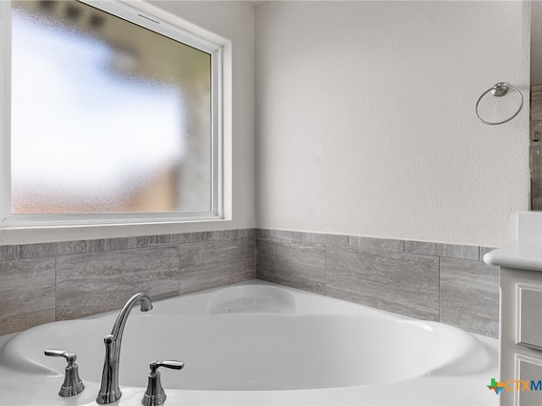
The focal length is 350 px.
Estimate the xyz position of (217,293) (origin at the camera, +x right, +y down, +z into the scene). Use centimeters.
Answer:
(-31, 52, 202)

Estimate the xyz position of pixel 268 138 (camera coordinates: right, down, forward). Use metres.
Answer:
(-0.02, -0.43, 2.34)

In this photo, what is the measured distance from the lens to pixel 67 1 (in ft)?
5.39

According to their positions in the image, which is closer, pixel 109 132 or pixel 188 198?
pixel 109 132

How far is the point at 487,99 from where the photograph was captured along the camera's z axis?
150 centimetres

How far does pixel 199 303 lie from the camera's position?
1.94m

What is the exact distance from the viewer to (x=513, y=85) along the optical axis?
4.71ft

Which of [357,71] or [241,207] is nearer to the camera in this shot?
[357,71]

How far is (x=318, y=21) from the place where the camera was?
6.81 feet

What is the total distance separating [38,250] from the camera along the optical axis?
143 cm

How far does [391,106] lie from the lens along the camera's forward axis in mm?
1775

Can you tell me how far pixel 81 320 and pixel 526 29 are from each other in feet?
7.06

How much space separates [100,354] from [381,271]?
1.36m

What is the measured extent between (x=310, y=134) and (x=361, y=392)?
4.80 ft

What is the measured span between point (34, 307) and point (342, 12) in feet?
6.85

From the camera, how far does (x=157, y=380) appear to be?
91 centimetres

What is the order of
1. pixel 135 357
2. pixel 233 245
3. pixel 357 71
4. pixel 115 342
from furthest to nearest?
pixel 233 245 → pixel 357 71 → pixel 135 357 → pixel 115 342

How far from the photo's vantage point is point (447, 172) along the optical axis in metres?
1.61

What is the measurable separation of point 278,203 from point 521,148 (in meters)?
1.31

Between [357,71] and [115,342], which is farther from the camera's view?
[357,71]

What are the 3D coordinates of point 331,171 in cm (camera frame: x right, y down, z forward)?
(34, -18, 202)

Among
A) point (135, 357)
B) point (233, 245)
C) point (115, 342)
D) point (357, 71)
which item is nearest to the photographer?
point (115, 342)

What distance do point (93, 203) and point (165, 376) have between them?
922 mm
